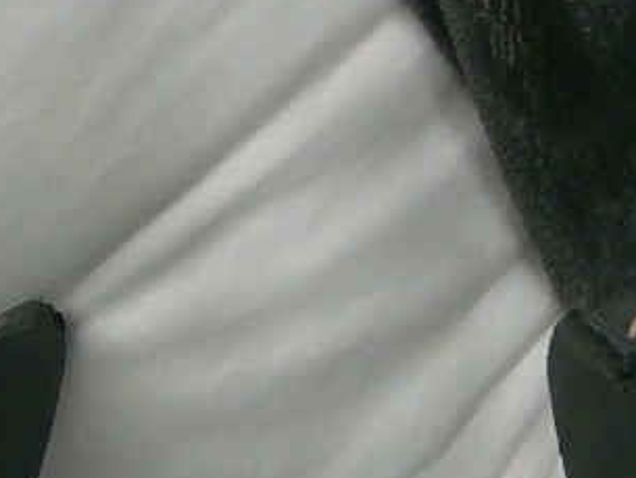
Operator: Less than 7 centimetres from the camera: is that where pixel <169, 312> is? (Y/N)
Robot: N.
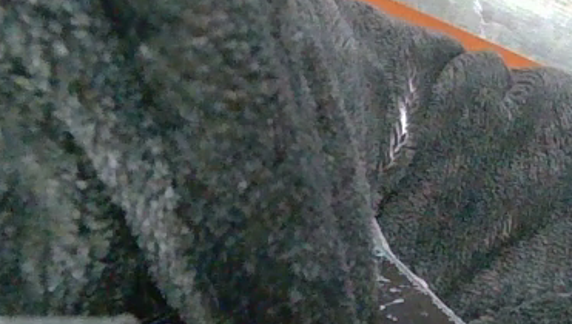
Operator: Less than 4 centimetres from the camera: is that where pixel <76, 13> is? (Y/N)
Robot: N.
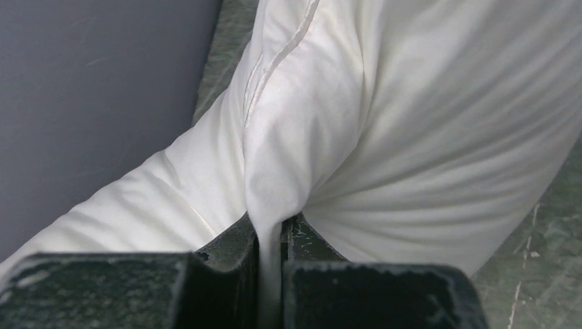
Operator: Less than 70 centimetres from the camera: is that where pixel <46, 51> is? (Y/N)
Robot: Y.
